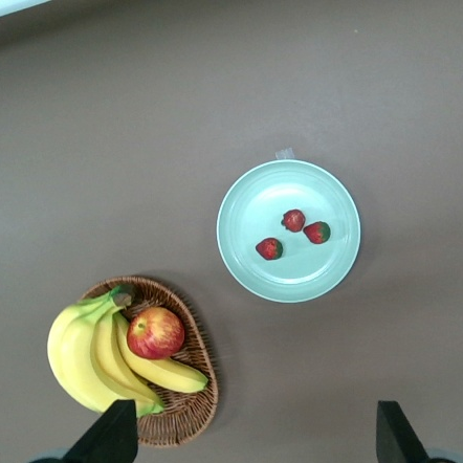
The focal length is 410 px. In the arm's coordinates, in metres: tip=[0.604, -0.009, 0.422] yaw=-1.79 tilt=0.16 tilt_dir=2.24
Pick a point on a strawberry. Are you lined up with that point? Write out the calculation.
Strawberry: at (318, 230)
Going straight down, the gripper lands at: (306, 238)
Gap right in the image ≈ 0.018 m
Gap up in the image ≈ 0.012 m
Image right, in the arm's axes = (cos(yaw), sin(yaw)) = (cos(-1.79), sin(-1.79)) = (-0.217, -0.976)
Image up, in the arm's axes = (-sin(yaw), cos(yaw)) = (0.976, -0.217)
Move = gap right · image right + gap up · image up = 0.018 · (-0.217, -0.976) + 0.012 · (0.976, -0.217) = (0.008, -0.020) m
Goal = tip + move = (0.604, -0.009) + (0.008, -0.020) = (0.612, -0.029) m
Distance to move = √(0.008² + (-0.020)²) = 0.022 m
Lined up (within 0.02 m)? 0.022 ≥ 0.02, so no
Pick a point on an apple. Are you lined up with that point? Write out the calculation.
Apple: at (156, 334)
Going straight down, the gripper lands at: (306, 238)
Gap right in the image ≈ -0.202 m
Gap up in the image ≈ -0.122 m
Image right, in the arm's axes = (cos(yaw), sin(yaw)) = (cos(-1.79), sin(-1.79)) = (-0.217, -0.976)
Image up, in the arm's axes = (-sin(yaw), cos(yaw)) = (0.976, -0.217)
Move = gap right · image right + gap up · image up = -0.202 · (-0.217, -0.976) + (-0.122) · (0.976, -0.217) = (-0.075, 0.224) m
Goal = tip + move = (0.604, -0.009) + (-0.075, 0.224) = (0.529, 0.215) m
Distance to move = √((-0.075)² + 0.224²) = 0.236 m
Lined up (within 0.02 m)? 0.236 ≥ 0.02, so no
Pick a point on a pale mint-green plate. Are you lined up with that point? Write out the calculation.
Pale mint-green plate: at (274, 188)
Going straight down, the gripper lands at: (306, 238)
Gap right in the image ≈ -0.044 m
Gap up in the image ≈ 0.069 m
Image right, in the arm's axes = (cos(yaw), sin(yaw)) = (cos(-1.79), sin(-1.79)) = (-0.217, -0.976)
Image up, in the arm's axes = (-sin(yaw), cos(yaw)) = (0.976, -0.217)
Move = gap right · image right + gap up · image up = -0.044 · (-0.217, -0.976) + 0.069 · (0.976, -0.217) = (0.077, 0.028) m
Goal = tip + move = (0.604, -0.009) + (0.077, 0.028) = (0.681, 0.019) m
Distance to move = √(0.077² + 0.028²) = 0.082 m
Lined up (within 0.02 m)? 0.082 ≥ 0.02, so no
